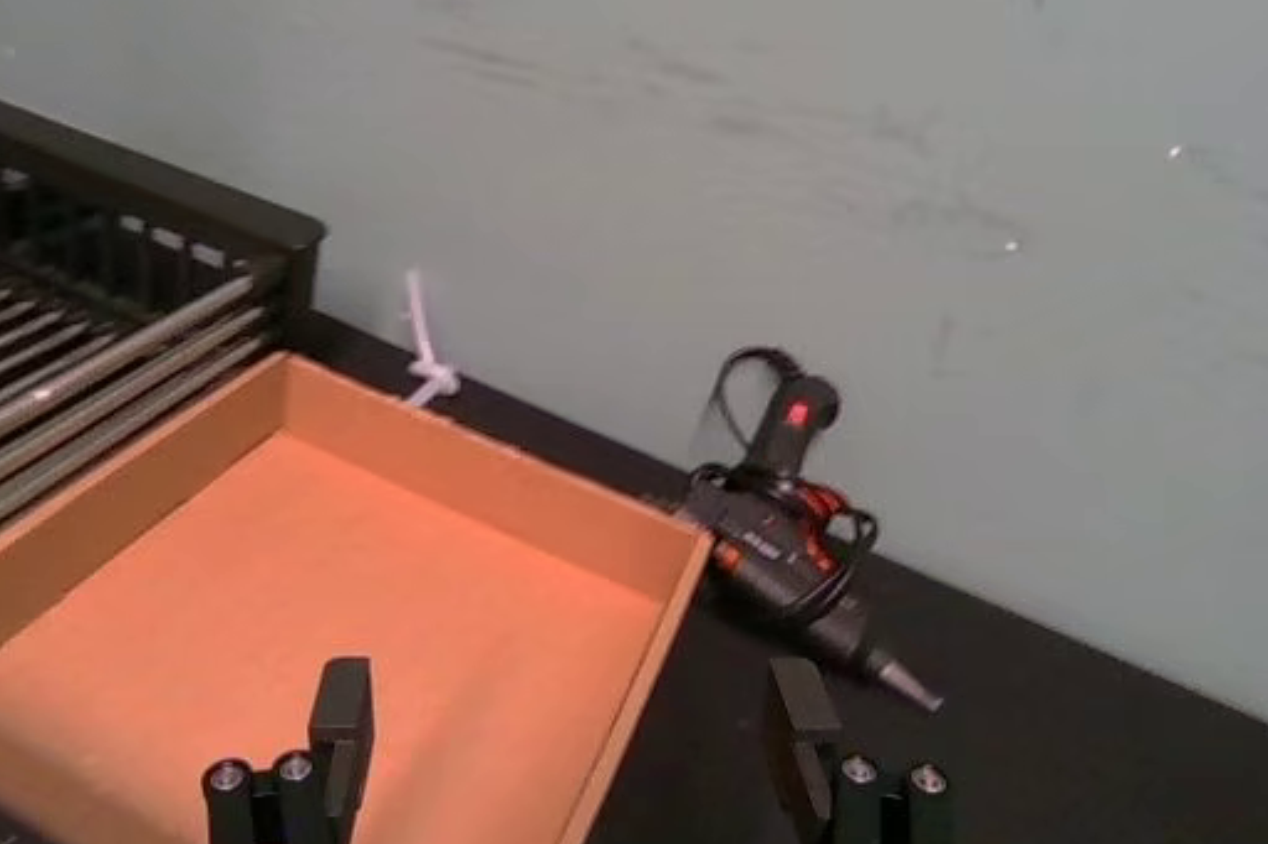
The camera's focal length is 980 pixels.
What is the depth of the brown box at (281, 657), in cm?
29.9
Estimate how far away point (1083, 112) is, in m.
0.36
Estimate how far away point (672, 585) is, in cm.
39.0
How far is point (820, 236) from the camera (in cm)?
41.8
